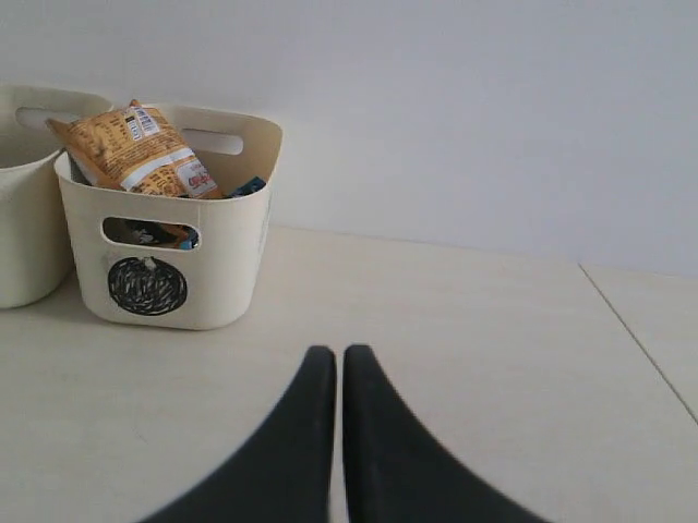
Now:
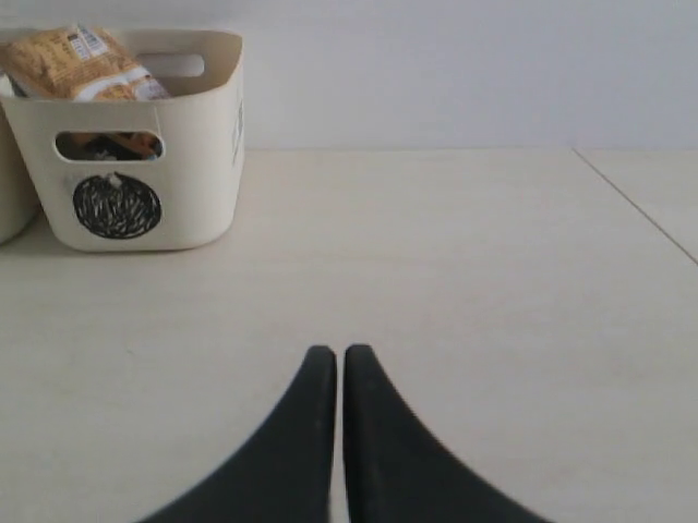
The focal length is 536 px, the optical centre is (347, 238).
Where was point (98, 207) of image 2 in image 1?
[130, 285]
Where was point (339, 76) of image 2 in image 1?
[367, 170]
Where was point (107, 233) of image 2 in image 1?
[133, 308]
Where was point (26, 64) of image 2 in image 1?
[85, 144]
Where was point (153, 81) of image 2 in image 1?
[195, 160]
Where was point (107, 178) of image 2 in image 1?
[143, 260]
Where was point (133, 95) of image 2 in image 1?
[176, 175]
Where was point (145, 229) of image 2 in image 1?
[169, 308]
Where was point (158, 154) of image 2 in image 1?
[193, 241]
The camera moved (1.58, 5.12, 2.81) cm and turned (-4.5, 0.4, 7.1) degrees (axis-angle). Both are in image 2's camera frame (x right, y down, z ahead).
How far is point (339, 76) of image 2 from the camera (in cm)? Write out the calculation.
In image 1: (367, 170)
Lens distortion: small
Without the rotation = (367, 170) rotated by (4.5, -0.4, -7.1) degrees = (352, 125)
Parallax in y = 125 - 76 = 49 px
Pixels from centre = 125 - 238 = -113 px
Depth = (focal length * move down - pixels from centre * move ahead) / parallax = (536 * 5.12 - (-113) * 2.81) / 49 = (2744.32 - (-317.53)) / 49 = 3061.85 / 49 = 62.5 cm
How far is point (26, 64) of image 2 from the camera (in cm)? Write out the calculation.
In image 1: (85, 144)
Lens distortion: small
Without the rotation = (85, 144) rotated by (4.5, -0.4, -7.1) degrees = (64, 134)
Parallax in y = 134 - 64 = 70 px
Pixels from centre = 134 - 238 = -104 px
Depth = (focal length * move down - pixels from centre * move ahead) / parallax = (536 * 5.12 - (-104) * 2.81) / 70 = (2744.32 - (-292.24)) / 70 = 3036.56 / 70 = 43.4 cm
